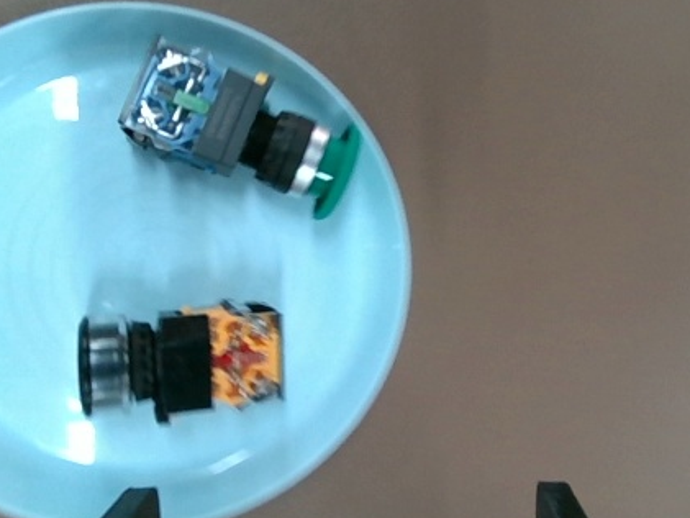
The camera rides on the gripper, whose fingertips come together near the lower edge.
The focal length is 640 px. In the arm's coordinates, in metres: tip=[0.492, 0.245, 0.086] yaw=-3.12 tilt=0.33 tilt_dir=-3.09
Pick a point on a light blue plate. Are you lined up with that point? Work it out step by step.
Light blue plate: pixel (17, 217)
Where the gripper would land: (289, 397)
Gap right in the picture ≈ -0.092 m
Gap up in the picture ≈ 0.073 m
Picture right, in the arm's axes = (cos(yaw), sin(yaw)) = (cos(-3.12), sin(-3.12)) = (-1.000, -0.022)
Picture up, in the arm's axes = (-sin(yaw), cos(yaw)) = (0.022, -1.000)
Move = gap right * picture right + gap up * picture up = -0.092 * (-1.000, -0.022) + 0.073 * (0.022, -1.000) = (0.094, -0.071) m
New position = tip + move = (0.492, 0.245) + (0.094, -0.071) = (0.586, 0.174) m
Distance to move = sqrt(0.094^2 + (-0.071)^2) = 0.118 m
Lined up (within 0.02 m)? 0.118 >= 0.02, so no
